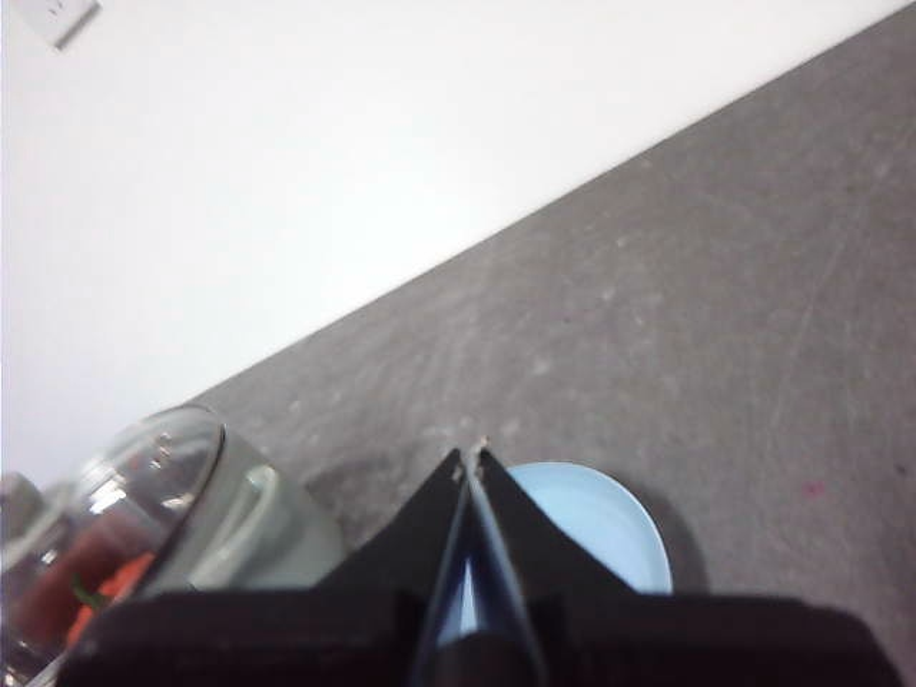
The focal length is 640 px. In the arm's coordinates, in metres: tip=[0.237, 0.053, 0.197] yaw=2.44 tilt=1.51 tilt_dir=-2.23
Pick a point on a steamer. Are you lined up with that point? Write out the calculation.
Steamer: pixel (279, 537)
Spot straight below the gripper: below the image
Gap right in the image ≈ -0.177 m
Gap up in the image ≈ 0.168 m
Image right, in the arm's axes = (cos(yaw), sin(yaw)) = (cos(2.44), sin(2.44)) = (-0.764, 0.645)
Image up, in the arm's axes = (-sin(yaw), cos(yaw)) = (-0.645, -0.764)
Move = gap right × image right + gap up × image up = -0.177 × (-0.764, 0.645) + 0.168 × (-0.645, -0.764) = (0.027, -0.243) m
New position = tip + move = (0.237, 0.053) + (0.027, -0.243) = (0.264, -0.190) m
Length of the move = √(0.027² + (-0.243)²) = 0.244 m
Lined up (within 0.02 m)? 0.244 ≥ 0.02, so no
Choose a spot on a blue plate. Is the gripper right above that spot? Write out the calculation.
Blue plate: pixel (601, 537)
Spot straight below the gripper: below the image
Gap right in the image ≈ -0.020 m
Gap up in the image ≈ 0.156 m
Image right, in the arm's axes = (cos(yaw), sin(yaw)) = (cos(2.44), sin(2.44)) = (-0.764, 0.645)
Image up, in the arm's axes = (-sin(yaw), cos(yaw)) = (-0.645, -0.764)
Move = gap right × image right + gap up × image up = -0.020 × (-0.764, 0.645) + 0.156 × (-0.645, -0.764) = (-0.085, -0.132) m
New position = tip + move = (0.237, 0.053) + (-0.085, -0.132) = (0.152, -0.079) m
Length of the move = √((-0.085)² + (-0.132)²) = 0.157 m
Lined up (within 0.02 m)? 0.157 ≥ 0.02, so no
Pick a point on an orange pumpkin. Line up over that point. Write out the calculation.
Orange pumpkin: pixel (86, 593)
Spot straight below the gripper: below the image
Gap right in the image ≈ -0.350 m
Gap up in the image ≈ 0.208 m
Image right, in the arm's axes = (cos(yaw), sin(yaw)) = (cos(2.44), sin(2.44)) = (-0.764, 0.645)
Image up, in the arm's axes = (-sin(yaw), cos(yaw)) = (-0.645, -0.764)
Move = gap right × image right + gap up × image up = -0.350 × (-0.764, 0.645) + 0.208 × (-0.645, -0.764) = (0.133, -0.385) m
New position = tip + move = (0.237, 0.053) + (0.133, -0.385) = (0.370, -0.332) m
Length of the move = √(0.133² + (-0.385)²) = 0.407 m
Lined up before moving (within 0.02 m)? 0.407 ≥ 0.02, so no
